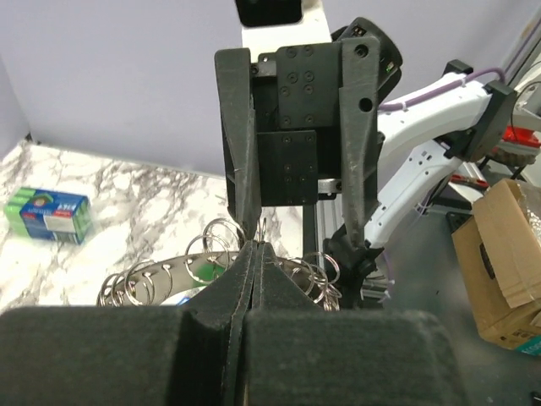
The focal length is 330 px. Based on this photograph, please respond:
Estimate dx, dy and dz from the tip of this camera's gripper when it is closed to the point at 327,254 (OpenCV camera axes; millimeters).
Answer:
(126, 84, 578)

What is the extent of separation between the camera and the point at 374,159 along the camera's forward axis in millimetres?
184

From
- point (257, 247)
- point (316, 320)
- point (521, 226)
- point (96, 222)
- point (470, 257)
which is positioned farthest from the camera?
point (470, 257)

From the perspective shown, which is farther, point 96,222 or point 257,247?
point 96,222

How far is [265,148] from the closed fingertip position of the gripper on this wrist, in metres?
0.083

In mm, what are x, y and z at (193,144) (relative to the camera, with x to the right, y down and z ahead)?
(-201, -158, 835)

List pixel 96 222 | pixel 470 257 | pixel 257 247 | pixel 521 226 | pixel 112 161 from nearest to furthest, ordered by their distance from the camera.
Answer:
pixel 257 247, pixel 521 226, pixel 96 222, pixel 470 257, pixel 112 161

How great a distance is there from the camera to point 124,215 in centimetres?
70.3

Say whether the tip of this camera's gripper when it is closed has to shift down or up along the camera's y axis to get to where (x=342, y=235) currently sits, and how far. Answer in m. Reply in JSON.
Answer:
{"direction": "down", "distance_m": 0.033}

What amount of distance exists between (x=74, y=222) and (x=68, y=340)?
2.159ft

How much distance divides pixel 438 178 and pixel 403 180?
4.9 cm

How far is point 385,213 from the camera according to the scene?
0.539m

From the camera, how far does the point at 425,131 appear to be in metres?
0.395

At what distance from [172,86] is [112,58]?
0.428 feet

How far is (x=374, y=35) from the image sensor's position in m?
0.259

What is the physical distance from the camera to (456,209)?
90.8 centimetres

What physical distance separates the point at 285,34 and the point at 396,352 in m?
0.220

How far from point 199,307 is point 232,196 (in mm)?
118

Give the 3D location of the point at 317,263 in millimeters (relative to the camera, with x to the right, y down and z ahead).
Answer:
(97, 122, 720)

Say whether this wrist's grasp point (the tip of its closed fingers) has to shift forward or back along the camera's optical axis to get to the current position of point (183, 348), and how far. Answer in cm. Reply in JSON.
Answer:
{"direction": "back", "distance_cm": 11.1}

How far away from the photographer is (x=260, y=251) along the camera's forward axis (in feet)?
0.421

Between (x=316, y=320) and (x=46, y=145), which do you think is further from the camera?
(x=46, y=145)

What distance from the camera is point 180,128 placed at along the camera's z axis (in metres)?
0.805

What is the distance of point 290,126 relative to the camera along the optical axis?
20.8 cm

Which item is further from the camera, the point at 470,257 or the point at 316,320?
the point at 470,257

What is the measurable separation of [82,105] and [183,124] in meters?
0.240

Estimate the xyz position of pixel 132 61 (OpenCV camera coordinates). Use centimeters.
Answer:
(-29.9, -31.0, 69.9)
